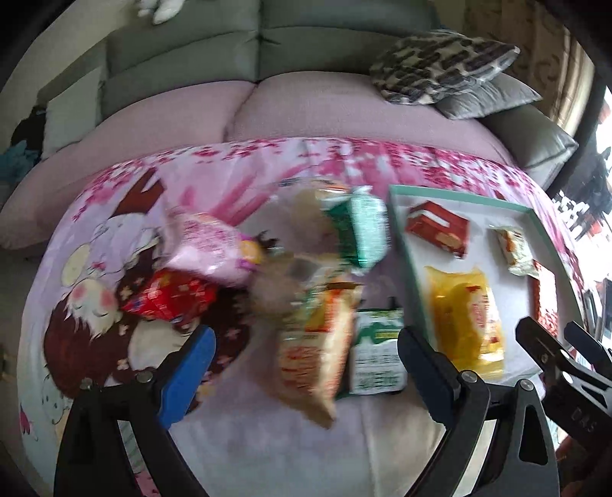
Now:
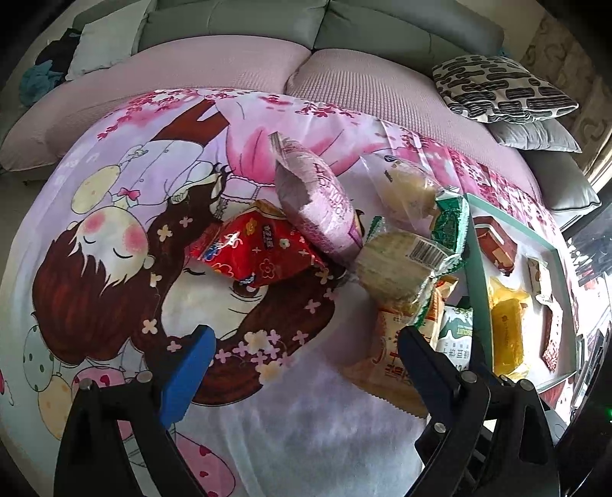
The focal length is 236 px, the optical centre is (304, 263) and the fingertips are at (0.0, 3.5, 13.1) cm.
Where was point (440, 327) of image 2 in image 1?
[351, 336]
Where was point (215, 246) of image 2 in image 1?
[140, 299]
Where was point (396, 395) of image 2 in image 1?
[308, 406]
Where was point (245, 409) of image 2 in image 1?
[191, 421]
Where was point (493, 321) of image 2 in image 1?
[437, 315]
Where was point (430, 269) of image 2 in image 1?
[303, 284]
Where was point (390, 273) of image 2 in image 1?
[270, 296]
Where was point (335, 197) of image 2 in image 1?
[208, 243]
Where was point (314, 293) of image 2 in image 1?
[235, 322]
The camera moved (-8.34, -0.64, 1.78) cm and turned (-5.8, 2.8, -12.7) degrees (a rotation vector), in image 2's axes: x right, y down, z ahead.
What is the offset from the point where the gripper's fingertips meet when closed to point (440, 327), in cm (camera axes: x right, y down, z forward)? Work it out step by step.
Same point in image 1: (351, 336)
Lens distortion: too large to triangulate
Depth by eye: about 14.5 cm
Right of the camera: about 9.8 cm
Down from the camera: about 4.7 cm
Offset = (right, down, depth) - fingertips = (9.8, 4.7, 14.5) - (0.0, 3.5, 13.1) = (9.8, 1.2, 1.4) cm
If I closed now, would that point be between the fingertips? no
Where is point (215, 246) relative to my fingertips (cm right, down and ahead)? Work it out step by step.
Same point in image 1: (140, 299)
Lens distortion: too large to triangulate
Depth by eye: about 11.9 cm
Right of the camera: about -4.7 cm
Down from the camera: about -0.9 cm
Offset = (right, down, depth) - fingertips = (-4.7, -0.9, 11.9) - (0.0, 3.5, 13.1) = (-4.7, -4.4, -1.2) cm
If I closed now, would that point be between the fingertips? no
